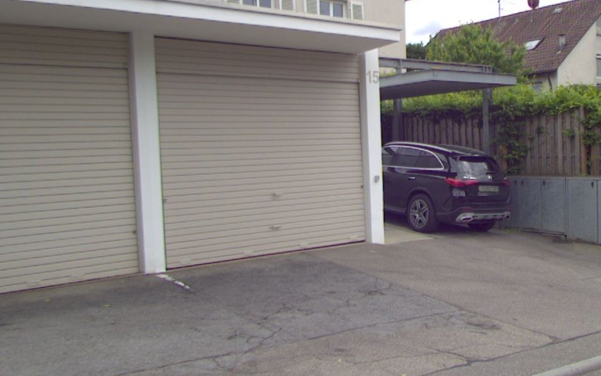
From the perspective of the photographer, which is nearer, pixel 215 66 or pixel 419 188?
pixel 215 66

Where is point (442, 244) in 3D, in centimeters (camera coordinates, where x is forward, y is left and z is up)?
(1065, -240, -92)

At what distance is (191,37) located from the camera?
9.14 metres

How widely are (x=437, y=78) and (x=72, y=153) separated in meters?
6.68

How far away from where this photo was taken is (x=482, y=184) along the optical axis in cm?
1169

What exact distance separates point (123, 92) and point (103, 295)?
2635mm

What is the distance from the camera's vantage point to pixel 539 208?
12.5 metres

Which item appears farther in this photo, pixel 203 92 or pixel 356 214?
pixel 356 214

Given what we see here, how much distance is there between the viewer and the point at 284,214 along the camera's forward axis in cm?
1000

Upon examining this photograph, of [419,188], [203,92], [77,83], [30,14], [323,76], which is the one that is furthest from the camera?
[419,188]

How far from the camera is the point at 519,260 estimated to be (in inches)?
388

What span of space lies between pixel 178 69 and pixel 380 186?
5.37m

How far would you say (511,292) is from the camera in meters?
7.71

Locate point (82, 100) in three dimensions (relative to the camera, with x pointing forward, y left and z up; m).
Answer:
(8.46, 2.65, 1.05)

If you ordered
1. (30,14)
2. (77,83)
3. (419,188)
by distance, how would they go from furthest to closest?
(419,188) → (77,83) → (30,14)

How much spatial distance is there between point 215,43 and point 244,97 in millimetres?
834

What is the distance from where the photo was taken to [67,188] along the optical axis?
8.41 m

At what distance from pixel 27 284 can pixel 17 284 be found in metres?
0.11

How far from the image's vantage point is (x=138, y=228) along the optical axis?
8.84 metres

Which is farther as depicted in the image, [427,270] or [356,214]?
[356,214]

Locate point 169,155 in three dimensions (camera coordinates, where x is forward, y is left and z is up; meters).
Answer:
(9.03, 1.73, 0.42)

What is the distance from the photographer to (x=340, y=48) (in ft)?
34.2

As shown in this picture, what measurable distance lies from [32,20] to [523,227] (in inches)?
369
